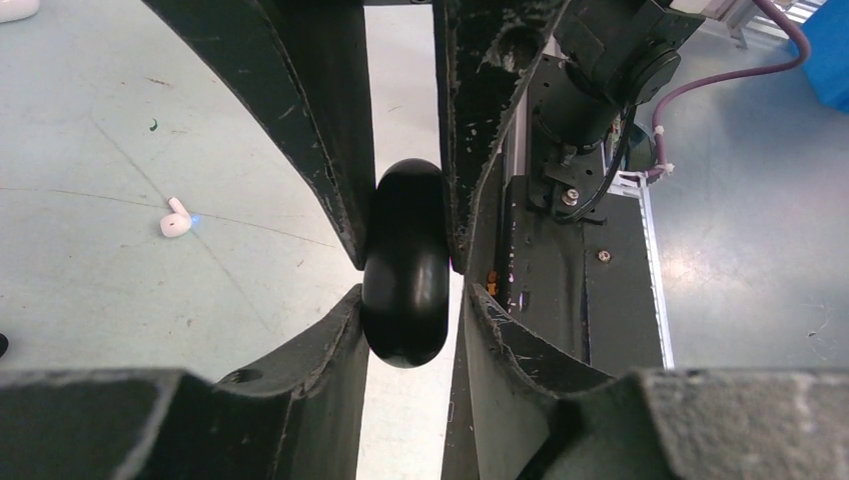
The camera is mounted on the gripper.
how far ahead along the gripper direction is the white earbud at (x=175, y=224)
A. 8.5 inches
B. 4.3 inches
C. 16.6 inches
B
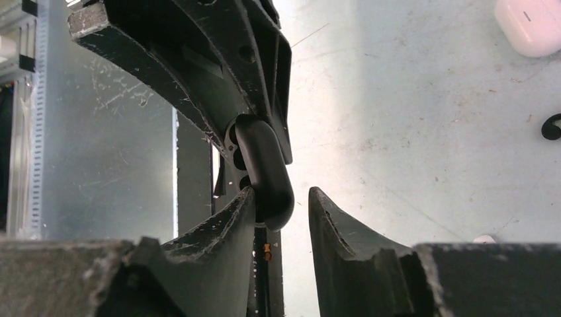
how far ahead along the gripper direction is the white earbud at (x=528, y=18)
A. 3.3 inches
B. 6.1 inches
B
